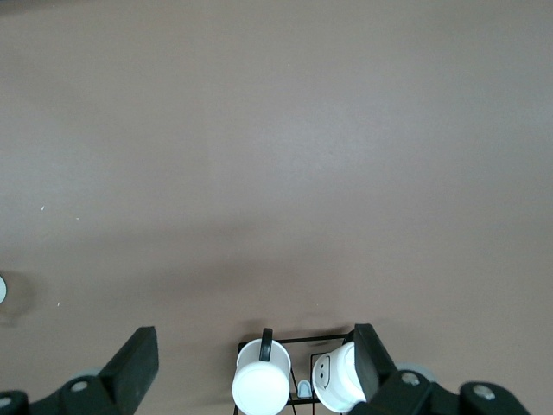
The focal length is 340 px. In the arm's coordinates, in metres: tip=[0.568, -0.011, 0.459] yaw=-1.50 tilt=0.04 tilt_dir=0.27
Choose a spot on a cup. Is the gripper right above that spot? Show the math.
Cup: at (262, 376)
Where the gripper would land: (272, 222)
Gap right in the picture ≈ -0.015 m
Gap up in the picture ≈ -0.202 m
Picture right, in the arm's axes = (cos(yaw), sin(yaw)) = (cos(-1.50), sin(-1.50)) = (0.071, -0.997)
Picture up, in the arm's axes = (-sin(yaw), cos(yaw)) = (0.997, 0.071)
Move = gap right * picture right + gap up * picture up = -0.015 * (0.071, -0.997) + (-0.202) * (0.997, 0.071) = (-0.202, 0.001) m
Goal = tip + move = (0.568, -0.011) + (-0.202, 0.001) = (0.366, -0.010) m
Distance to move = sqrt((-0.202)^2 + 0.001^2) = 0.202 m
Lined up (within 0.02 m)? 0.202 >= 0.02, so no
